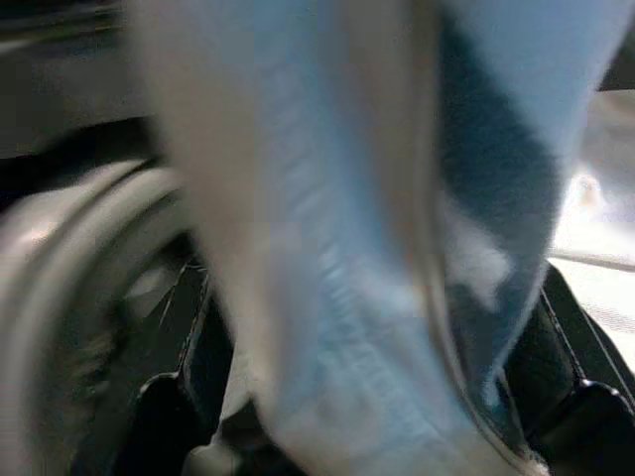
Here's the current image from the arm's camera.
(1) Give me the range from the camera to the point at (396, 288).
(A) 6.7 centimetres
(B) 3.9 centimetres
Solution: A
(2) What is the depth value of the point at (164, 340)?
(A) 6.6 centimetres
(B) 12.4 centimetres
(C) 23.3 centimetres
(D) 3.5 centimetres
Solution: A
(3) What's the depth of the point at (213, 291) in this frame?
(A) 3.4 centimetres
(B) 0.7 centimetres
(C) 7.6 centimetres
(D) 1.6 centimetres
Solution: C
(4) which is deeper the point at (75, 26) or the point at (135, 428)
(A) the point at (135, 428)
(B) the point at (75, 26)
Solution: B
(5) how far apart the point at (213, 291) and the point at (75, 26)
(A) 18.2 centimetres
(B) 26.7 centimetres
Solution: B
